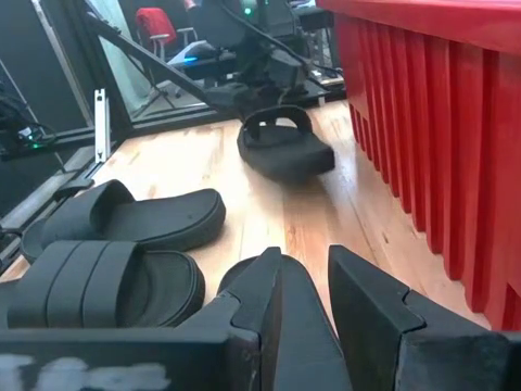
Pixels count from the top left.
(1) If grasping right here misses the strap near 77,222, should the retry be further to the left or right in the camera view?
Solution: left
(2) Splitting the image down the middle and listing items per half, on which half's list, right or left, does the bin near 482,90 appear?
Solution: right
